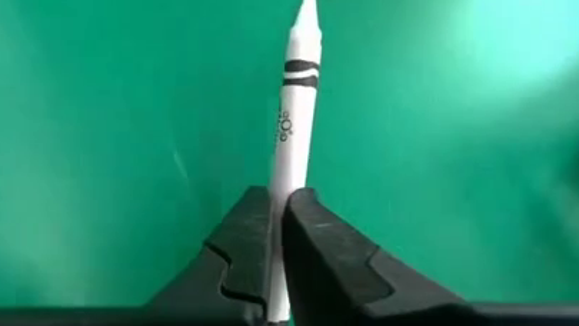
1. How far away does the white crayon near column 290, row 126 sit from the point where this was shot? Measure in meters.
0.108
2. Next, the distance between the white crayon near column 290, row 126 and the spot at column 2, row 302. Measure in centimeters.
8.1
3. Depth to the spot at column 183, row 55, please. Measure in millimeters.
134
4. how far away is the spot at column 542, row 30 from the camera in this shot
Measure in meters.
0.171
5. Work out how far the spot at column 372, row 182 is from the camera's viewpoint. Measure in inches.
5.5
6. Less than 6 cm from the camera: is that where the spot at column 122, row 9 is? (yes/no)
No
